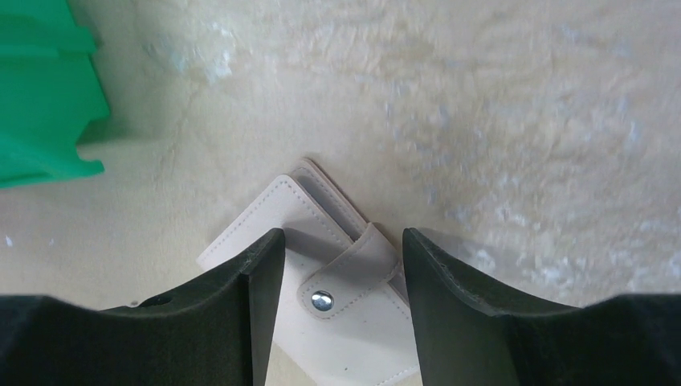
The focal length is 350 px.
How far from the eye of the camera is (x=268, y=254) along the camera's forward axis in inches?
4.57

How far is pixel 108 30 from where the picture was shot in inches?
6.19

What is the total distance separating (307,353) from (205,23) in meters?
0.161

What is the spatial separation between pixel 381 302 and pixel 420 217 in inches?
1.70

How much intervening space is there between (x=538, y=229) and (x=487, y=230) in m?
0.019

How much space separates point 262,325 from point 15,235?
0.219m

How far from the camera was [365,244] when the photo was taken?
0.149 m

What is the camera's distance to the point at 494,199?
0.461 ft

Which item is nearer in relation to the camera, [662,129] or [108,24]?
[662,129]

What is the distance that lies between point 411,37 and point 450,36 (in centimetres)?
1.4

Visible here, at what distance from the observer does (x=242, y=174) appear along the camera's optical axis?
0.542ft

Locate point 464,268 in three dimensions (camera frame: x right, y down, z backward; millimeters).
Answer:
(33, 19, -98)

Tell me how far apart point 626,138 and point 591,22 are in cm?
4.2

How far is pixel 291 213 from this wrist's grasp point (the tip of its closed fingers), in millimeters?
25

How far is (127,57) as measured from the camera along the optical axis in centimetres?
16.0

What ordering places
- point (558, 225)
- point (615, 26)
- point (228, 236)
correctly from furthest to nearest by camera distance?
1. point (228, 236)
2. point (558, 225)
3. point (615, 26)

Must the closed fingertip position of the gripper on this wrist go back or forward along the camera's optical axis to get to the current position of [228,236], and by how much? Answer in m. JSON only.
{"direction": "forward", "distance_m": 0.021}

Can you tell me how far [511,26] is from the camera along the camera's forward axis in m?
0.120

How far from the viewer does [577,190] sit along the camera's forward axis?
0.132 m

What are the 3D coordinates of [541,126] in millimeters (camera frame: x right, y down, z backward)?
(72, -27, -128)

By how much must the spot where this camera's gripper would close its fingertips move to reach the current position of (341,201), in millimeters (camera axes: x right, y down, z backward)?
(-1, -14, -3)

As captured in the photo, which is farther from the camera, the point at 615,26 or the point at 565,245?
the point at 565,245

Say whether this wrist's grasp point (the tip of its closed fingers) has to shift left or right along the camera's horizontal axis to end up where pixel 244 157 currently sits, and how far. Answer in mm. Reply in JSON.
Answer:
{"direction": "left", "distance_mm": 46}

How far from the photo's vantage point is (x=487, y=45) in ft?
0.404

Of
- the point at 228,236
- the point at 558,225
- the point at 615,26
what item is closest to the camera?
the point at 615,26

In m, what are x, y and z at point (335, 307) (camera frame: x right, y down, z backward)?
(-0.006, 0.051, -0.164)

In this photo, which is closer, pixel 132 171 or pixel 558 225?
pixel 558 225
